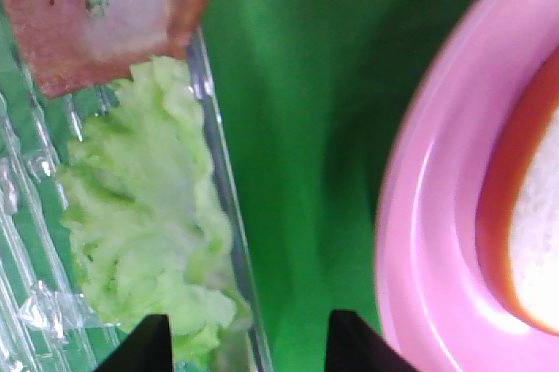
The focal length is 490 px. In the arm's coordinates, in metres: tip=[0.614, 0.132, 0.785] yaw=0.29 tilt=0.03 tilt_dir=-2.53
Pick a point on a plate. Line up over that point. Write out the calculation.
Plate: pixel (498, 364)
Spot straight below the gripper: (247, 254)
Offset right in the picture ≈ 0.086 m
Offset up in the picture ≈ -0.033 m
Picture right, in the arm's axes = (cos(yaw), sin(yaw)) = (cos(0.29), sin(0.29)) = (0.958, 0.286)
Picture up, in the arm's axes = (-sin(yaw), cos(yaw)) = (-0.286, 0.958)
Move = offset right × picture right + offset up × picture up = 0.086 × (0.958, 0.286) + (-0.033) × (-0.286, 0.958) = (0.092, -0.007) m
Goal = tip + move = (0.614, 0.132) + (0.092, -0.007) = (0.706, 0.125) m
Distance to move = √(0.092² + (-0.007)²) = 0.092 m
Lined up already (within 0.02 m)? 0.092 ≥ 0.02, so no
